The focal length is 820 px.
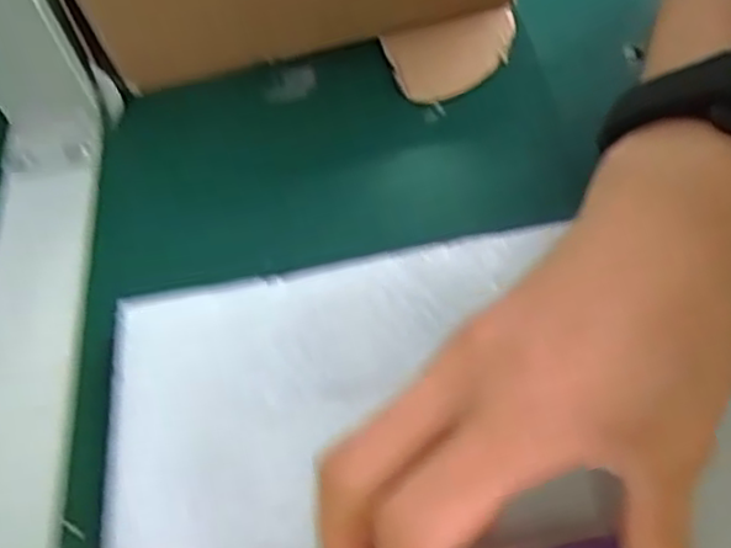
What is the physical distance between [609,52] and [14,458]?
30.7 centimetres

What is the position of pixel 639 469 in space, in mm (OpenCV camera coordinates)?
(71, 50, 205)

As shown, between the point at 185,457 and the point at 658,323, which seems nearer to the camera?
the point at 658,323

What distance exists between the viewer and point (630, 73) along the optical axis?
0.376 m

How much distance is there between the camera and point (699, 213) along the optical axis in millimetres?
219

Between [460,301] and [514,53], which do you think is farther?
[514,53]

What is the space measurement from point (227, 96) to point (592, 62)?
6.90 inches

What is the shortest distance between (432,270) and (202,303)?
8.6 centimetres

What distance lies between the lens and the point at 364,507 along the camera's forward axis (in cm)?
20.0

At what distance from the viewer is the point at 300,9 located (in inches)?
14.89

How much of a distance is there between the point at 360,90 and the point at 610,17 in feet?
0.421

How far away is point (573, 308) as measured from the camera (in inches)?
7.99

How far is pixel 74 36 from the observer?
38.0cm

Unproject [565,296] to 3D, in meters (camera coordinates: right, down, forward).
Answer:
(0.052, 0.006, 0.208)

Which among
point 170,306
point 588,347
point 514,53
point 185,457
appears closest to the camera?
point 588,347

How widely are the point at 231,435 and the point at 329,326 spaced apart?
0.050 metres

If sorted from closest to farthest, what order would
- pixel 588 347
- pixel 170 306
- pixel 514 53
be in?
pixel 588 347
pixel 170 306
pixel 514 53

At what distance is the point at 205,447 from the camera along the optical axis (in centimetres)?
28.6

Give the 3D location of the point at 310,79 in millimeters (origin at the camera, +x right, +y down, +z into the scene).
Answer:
(-25, -93, 395)

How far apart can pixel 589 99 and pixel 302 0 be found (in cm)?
13.8

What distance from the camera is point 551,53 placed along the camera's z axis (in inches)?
15.19

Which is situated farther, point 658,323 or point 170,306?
point 170,306

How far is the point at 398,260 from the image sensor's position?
31.1 centimetres
